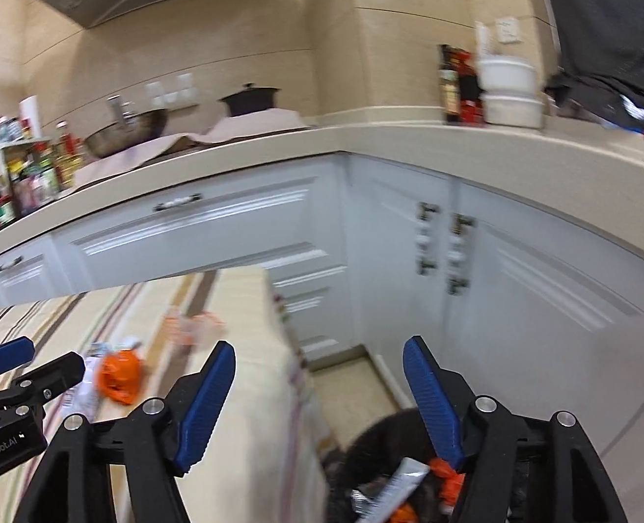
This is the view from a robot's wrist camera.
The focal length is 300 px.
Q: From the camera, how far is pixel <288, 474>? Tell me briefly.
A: The depth at pixel <288, 474> is 204 mm.
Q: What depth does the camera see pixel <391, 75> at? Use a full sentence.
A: From the look of it, pixel <391, 75> is 722 mm from the camera.
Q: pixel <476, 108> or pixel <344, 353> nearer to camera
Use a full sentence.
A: Comparing pixel <476, 108> with pixel <344, 353>, the nearer to the camera is pixel <476, 108>.
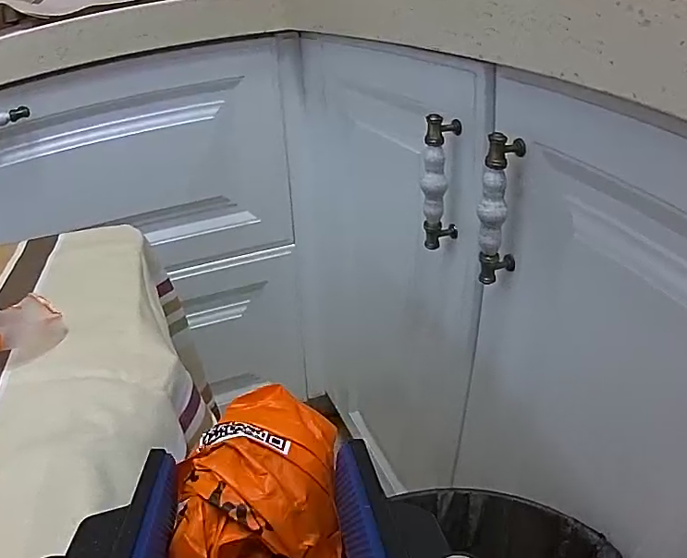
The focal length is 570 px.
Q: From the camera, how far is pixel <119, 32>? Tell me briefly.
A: The depth at pixel <119, 32> is 603 mm.
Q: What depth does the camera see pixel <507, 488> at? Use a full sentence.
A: From the look of it, pixel <507, 488> is 495 mm from the camera.
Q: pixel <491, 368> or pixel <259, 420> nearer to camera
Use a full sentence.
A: Comparing pixel <491, 368> with pixel <259, 420>, the nearer to the camera is pixel <259, 420>.
